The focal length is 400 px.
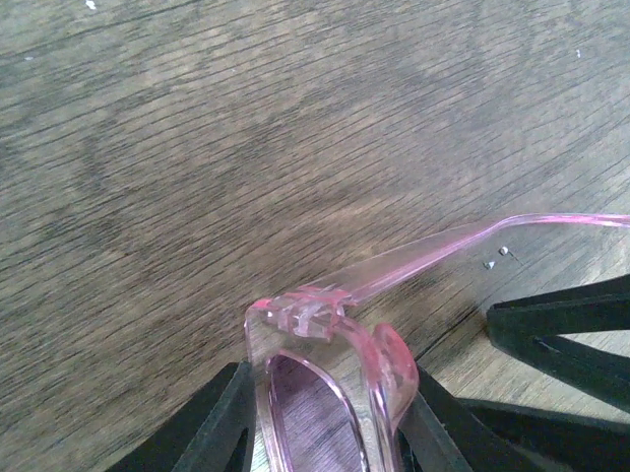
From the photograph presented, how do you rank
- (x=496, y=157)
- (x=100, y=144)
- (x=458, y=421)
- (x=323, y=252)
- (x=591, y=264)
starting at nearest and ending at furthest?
(x=458, y=421) → (x=100, y=144) → (x=323, y=252) → (x=496, y=157) → (x=591, y=264)

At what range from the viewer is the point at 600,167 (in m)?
0.155

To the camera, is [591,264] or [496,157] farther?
[591,264]

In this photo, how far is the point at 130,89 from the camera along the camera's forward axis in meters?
0.086

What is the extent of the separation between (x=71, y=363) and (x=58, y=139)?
0.153 ft

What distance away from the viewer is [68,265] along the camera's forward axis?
82 millimetres

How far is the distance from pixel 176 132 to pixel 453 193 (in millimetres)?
83

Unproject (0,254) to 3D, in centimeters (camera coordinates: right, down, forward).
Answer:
(-6.1, 0.4, 7.7)

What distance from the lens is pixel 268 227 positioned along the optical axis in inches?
3.93

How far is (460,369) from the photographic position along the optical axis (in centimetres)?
12.7

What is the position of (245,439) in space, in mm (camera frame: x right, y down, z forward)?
(-15, 45, 87)

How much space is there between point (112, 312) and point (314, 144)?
6.2 centimetres

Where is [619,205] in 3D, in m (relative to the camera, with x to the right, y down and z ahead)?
(0.125, -0.012, 0.161)

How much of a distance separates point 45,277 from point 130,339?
0.021 meters

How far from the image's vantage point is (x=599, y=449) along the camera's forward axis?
68mm

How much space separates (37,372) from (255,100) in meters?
0.076

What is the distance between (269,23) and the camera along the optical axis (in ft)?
0.324

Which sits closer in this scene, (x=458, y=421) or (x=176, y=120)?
(x=458, y=421)

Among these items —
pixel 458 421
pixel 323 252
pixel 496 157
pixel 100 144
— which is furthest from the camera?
pixel 496 157

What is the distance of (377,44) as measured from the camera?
4.39 inches

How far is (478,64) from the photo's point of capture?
0.417 feet

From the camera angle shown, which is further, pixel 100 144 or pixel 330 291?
pixel 330 291

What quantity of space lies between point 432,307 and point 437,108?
0.061 meters
